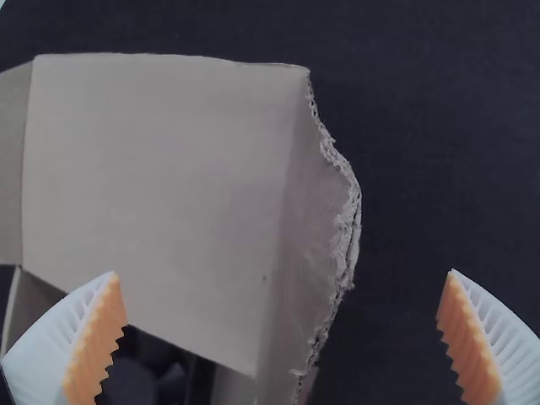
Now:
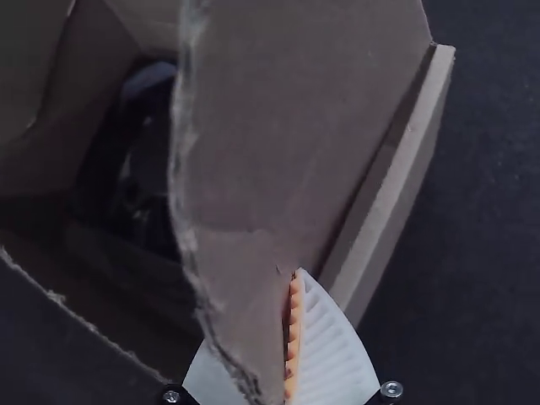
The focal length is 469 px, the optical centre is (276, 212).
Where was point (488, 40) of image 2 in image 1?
[394, 238]
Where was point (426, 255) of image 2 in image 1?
out of view
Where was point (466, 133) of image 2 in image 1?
[363, 348]
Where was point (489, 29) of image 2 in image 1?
[396, 223]
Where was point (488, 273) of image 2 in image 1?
out of view
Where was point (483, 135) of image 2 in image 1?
[378, 348]
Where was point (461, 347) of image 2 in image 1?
out of view
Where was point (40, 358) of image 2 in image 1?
out of view
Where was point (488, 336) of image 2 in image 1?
out of view
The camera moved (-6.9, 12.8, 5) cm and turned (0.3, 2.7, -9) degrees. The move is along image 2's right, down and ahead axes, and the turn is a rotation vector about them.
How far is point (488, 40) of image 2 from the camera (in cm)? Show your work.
Same point in image 1: (394, 238)
Lens distortion: too large to triangulate
Depth ~ 22.6 cm
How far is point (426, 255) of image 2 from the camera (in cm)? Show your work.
Same point in image 1: out of view, so can't triangulate
Depth ~ 20.0 cm
